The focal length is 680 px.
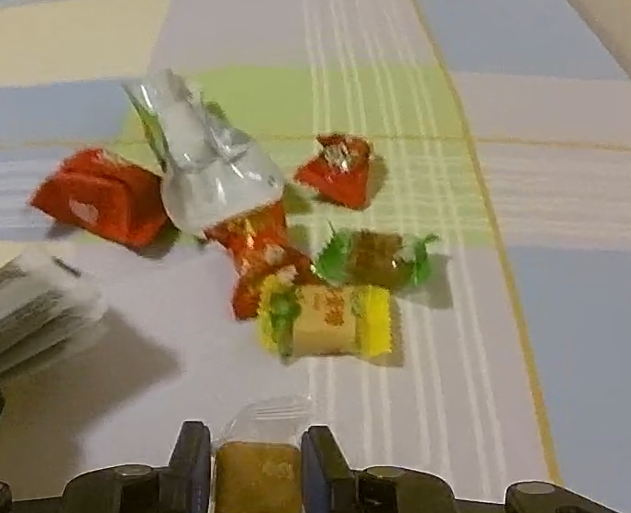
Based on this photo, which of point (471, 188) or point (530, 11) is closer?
point (471, 188)

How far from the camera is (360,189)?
0.290 m

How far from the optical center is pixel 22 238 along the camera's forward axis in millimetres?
285

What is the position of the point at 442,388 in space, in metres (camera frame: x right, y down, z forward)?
(0.042, 0.043, 0.222)

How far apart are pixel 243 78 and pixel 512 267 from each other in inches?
7.78

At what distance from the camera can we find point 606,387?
219 millimetres

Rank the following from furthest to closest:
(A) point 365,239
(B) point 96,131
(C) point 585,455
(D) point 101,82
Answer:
(D) point 101,82 > (B) point 96,131 > (A) point 365,239 > (C) point 585,455

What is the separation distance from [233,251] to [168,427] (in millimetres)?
77

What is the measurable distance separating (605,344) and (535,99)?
172mm

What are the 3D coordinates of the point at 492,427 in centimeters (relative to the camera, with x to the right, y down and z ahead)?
(5.7, 5.4, 21.0)

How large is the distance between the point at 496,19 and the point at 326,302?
0.292m

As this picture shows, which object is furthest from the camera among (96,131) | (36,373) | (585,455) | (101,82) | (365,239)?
(101,82)

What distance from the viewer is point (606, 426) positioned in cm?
20.7

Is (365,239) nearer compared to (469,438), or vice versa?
(469,438)

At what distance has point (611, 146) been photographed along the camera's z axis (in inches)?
12.78

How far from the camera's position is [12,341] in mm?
193

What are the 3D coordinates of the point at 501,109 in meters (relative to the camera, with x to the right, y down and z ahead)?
(0.099, -0.077, 0.350)

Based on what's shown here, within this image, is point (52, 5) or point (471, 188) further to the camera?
point (52, 5)

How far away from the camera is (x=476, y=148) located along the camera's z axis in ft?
1.061

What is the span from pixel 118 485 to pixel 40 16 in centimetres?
48.5

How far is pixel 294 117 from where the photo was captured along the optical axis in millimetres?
349

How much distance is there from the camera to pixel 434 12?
1.459ft

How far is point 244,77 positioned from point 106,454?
0.244 m
